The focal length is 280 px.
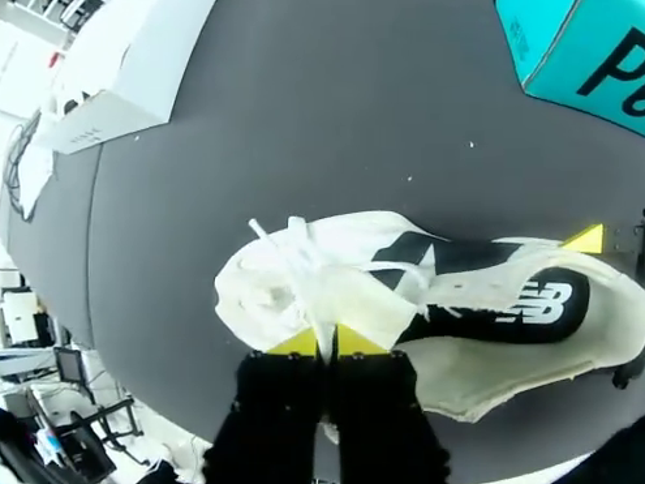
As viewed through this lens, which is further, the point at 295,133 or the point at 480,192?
the point at 295,133

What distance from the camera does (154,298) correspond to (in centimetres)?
27.4

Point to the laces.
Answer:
[287,249]

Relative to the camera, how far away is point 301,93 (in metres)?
0.23

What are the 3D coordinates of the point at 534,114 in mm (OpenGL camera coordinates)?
(190, 111, -170)

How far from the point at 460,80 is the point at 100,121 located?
417 mm

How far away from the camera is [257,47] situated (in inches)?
9.67

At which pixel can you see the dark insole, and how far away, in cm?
(528, 305), 14.4 cm

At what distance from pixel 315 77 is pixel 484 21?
0.643ft

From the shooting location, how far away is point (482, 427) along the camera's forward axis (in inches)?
7.04

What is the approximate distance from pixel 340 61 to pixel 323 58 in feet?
0.06

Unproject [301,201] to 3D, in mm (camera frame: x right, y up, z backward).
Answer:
(-17, 33, -226)

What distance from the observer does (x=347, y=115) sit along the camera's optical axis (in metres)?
0.22

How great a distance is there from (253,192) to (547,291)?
25.0 cm

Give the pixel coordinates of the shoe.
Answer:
(295,294)

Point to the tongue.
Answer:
(365, 308)

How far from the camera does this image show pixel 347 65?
217 millimetres

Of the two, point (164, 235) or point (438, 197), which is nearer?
point (438, 197)

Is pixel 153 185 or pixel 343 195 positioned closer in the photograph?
pixel 343 195

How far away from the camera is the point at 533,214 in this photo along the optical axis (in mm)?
174

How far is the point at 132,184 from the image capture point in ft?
0.95
